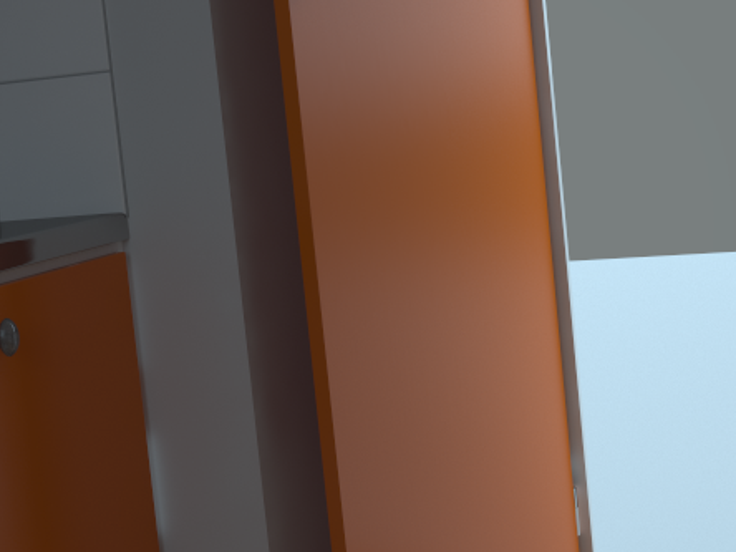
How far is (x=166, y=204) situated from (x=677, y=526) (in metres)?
5.22

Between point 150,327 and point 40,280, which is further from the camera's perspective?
point 150,327

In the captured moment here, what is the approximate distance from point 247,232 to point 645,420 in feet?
23.2

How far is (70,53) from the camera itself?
183 cm

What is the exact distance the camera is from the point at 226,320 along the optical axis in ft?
5.95

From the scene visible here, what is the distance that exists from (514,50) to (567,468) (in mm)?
733

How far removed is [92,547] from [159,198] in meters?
0.43

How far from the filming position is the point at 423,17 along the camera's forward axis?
2.07m

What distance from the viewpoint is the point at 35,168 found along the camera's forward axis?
1.87 metres

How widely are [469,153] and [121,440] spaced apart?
722 millimetres

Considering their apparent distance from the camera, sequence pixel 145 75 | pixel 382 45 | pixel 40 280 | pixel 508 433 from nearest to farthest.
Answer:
pixel 40 280, pixel 145 75, pixel 382 45, pixel 508 433

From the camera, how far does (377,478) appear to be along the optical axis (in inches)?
73.9

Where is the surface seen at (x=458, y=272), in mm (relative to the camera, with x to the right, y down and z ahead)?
(132, -5, 2152)

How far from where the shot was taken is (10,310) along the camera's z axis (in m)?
1.60

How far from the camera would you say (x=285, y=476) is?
190 centimetres

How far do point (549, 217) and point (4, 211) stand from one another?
103 cm

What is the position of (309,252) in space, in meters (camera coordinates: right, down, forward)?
(-0.07, -0.03, 1.75)

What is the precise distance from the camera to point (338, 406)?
1.79 m

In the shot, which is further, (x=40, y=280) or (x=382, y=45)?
(x=382, y=45)

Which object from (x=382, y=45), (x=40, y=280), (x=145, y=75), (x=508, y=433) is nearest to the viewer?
(x=40, y=280)

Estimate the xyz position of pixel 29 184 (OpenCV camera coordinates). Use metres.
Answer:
(-0.43, -0.12, 1.88)

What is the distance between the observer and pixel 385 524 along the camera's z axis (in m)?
1.89

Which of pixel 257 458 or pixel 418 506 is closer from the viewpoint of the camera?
pixel 257 458
